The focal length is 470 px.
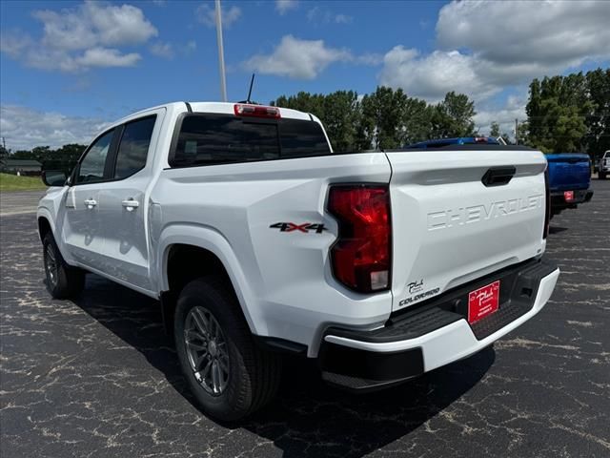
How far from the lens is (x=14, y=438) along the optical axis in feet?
9.02

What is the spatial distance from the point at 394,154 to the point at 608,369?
2.56m

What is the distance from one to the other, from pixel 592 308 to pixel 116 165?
15.1ft

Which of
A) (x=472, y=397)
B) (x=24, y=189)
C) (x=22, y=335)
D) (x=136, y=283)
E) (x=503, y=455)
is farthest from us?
(x=24, y=189)

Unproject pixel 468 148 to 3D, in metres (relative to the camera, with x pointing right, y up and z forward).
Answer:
(0.85, 0.42, 2.46)

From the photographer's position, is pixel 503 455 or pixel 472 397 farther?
pixel 472 397

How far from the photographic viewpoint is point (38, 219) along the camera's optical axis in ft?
18.4

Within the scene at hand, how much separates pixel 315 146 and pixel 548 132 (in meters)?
51.1

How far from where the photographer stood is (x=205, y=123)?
351 cm

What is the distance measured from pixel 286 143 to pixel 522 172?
6.39 ft

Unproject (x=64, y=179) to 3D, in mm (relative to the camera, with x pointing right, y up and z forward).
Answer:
(-2545, 519, 5008)

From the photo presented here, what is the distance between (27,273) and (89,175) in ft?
11.6

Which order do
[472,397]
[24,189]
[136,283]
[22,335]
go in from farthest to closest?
1. [24,189]
2. [22,335]
3. [136,283]
4. [472,397]

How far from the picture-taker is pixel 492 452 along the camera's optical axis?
8.02 ft

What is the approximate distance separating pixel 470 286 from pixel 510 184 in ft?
2.12

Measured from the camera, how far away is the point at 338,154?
6.40 feet

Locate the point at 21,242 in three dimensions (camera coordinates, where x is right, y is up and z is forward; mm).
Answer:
(-6086, -297, 10164)

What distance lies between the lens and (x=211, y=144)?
11.6 ft

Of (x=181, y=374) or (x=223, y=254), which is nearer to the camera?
(x=223, y=254)

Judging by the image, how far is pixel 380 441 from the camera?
259 cm

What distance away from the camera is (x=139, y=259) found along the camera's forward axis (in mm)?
3418

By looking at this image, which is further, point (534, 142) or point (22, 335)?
point (534, 142)

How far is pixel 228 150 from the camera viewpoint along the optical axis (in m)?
3.64
